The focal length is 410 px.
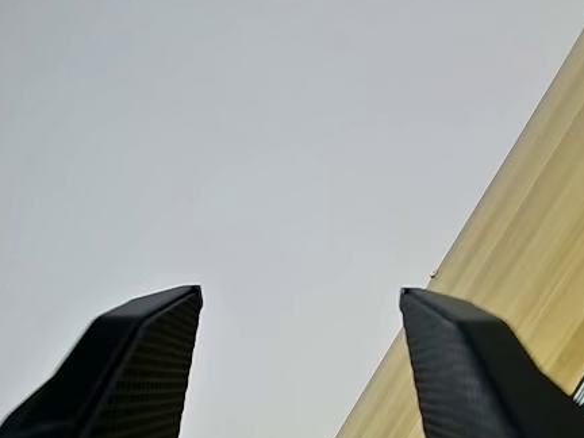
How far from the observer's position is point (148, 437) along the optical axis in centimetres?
6.9

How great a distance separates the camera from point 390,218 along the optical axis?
29.63 inches

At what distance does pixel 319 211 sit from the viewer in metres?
0.762

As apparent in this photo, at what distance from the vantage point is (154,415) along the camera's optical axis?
72 mm

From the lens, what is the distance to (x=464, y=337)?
2.74 inches

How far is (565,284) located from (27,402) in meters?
0.447

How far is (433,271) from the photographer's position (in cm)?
74.7

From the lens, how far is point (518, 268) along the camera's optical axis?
0.488 m

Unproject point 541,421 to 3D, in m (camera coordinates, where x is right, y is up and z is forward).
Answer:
(0.036, -0.029, 0.058)

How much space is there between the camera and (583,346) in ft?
1.047

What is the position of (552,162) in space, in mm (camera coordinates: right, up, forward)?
(350, 74, 563)

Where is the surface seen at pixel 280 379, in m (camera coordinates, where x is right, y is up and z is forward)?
(-0.023, -0.315, 0.777)

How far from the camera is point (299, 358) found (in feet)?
2.537

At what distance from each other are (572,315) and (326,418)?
0.546m
